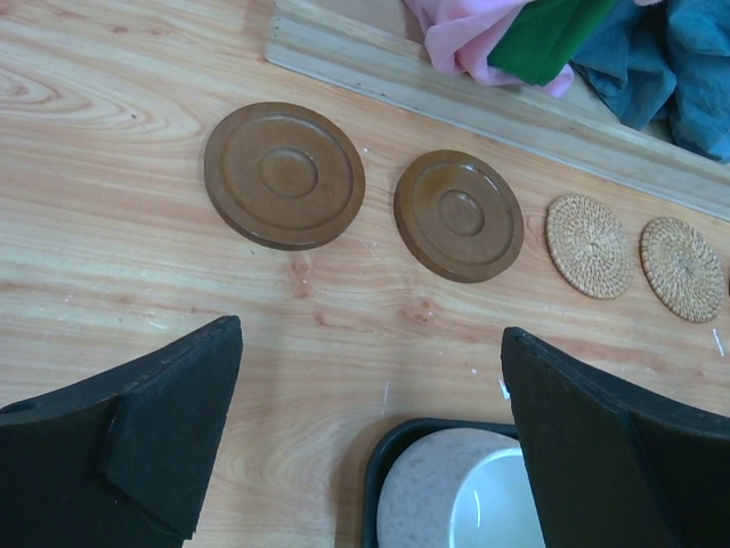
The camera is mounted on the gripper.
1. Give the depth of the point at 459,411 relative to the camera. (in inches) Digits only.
11.8
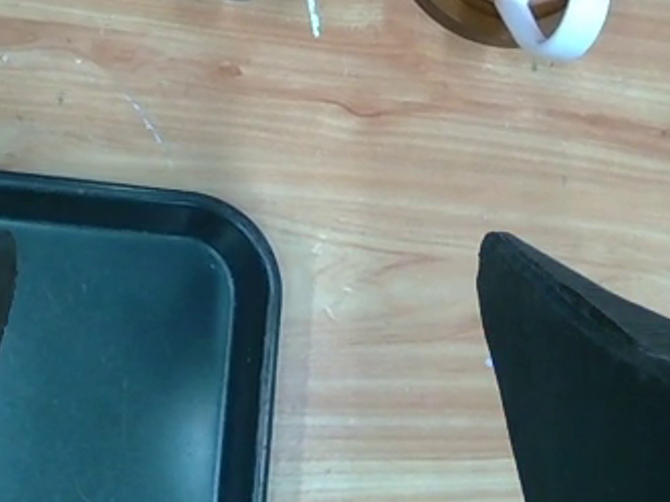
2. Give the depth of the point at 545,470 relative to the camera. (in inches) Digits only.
4.8
